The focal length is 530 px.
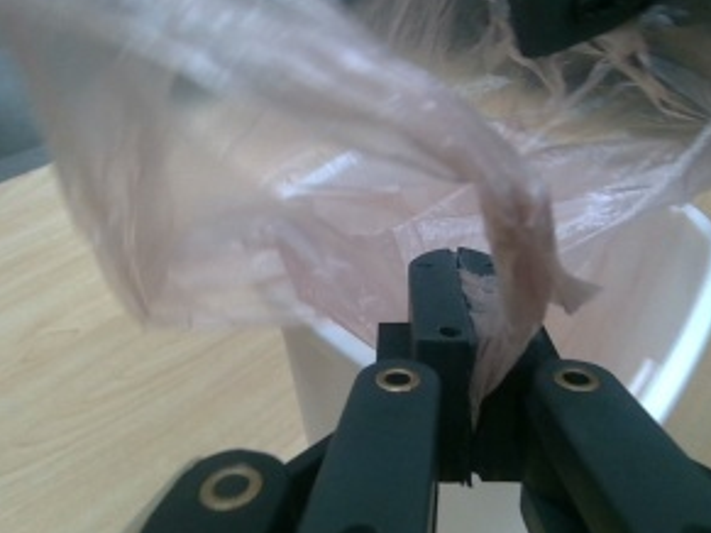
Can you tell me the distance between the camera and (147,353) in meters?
0.322

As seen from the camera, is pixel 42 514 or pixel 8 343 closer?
pixel 42 514

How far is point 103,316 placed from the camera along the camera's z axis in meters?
0.342

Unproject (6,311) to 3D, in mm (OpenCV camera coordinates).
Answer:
(-215, 28, 346)

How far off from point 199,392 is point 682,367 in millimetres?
251

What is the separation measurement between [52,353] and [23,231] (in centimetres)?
12.8

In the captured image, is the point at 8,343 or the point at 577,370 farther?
the point at 8,343

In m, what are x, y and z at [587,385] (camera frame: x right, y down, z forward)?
(0.031, 0.016, 0.069)

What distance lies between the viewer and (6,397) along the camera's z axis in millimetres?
301

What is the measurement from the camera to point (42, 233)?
0.400 meters

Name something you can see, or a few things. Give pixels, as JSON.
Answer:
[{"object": "film", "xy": [284, 155]}]

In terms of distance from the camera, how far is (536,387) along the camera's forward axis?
0.069 meters

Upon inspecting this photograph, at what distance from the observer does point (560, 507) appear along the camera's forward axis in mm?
66

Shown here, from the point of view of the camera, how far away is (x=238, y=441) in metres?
0.281

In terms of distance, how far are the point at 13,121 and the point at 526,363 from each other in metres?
1.944

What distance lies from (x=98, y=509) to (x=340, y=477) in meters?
0.250

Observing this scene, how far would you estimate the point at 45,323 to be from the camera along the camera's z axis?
33.8 cm

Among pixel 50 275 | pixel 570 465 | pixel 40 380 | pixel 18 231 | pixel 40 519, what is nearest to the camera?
pixel 570 465
